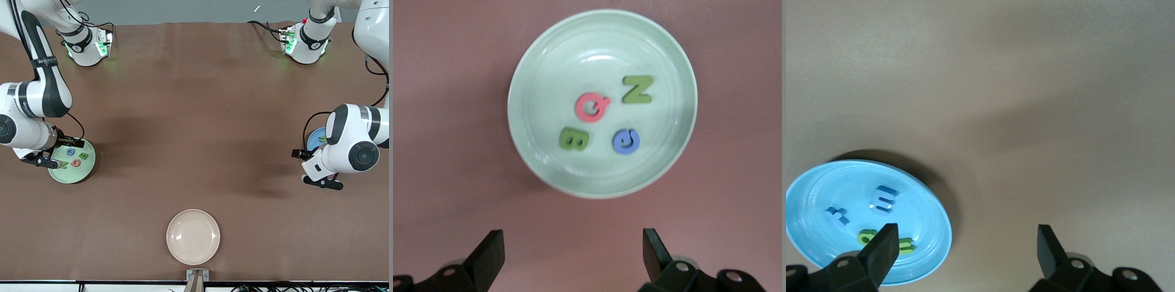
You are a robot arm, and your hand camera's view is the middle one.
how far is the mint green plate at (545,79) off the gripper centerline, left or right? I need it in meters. 0.034 left
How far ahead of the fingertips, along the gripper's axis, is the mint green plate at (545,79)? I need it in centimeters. 9.7
